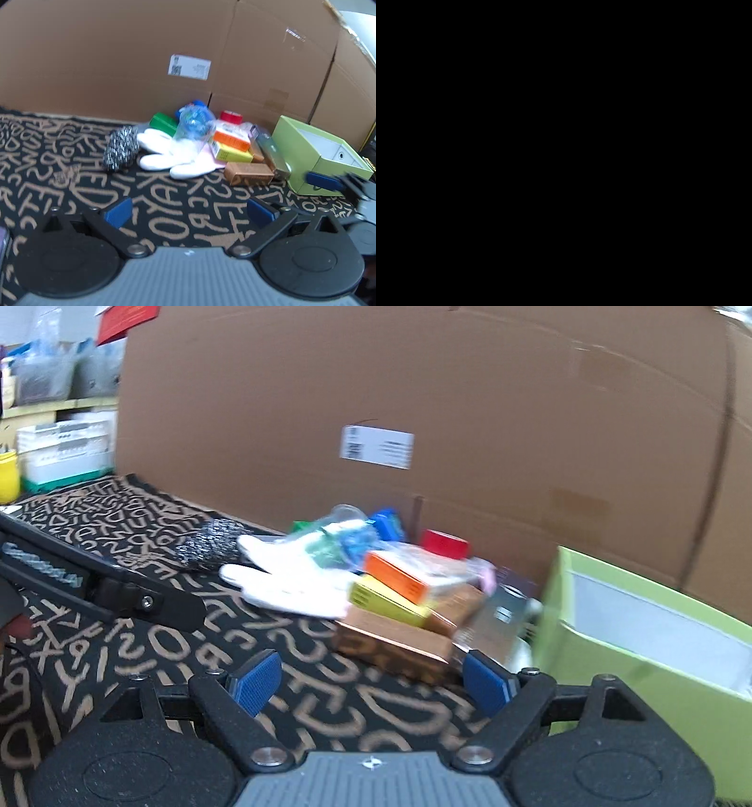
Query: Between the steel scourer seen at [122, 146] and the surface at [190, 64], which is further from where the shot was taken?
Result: the surface at [190, 64]
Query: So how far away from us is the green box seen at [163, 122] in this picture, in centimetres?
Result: 32.4 centimetres
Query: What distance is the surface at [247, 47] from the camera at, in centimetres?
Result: 31.8 centimetres
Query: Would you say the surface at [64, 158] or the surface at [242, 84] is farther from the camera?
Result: the surface at [242, 84]
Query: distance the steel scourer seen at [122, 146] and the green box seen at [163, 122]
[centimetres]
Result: 11.4 centimetres
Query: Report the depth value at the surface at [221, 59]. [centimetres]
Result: 33.0 centimetres
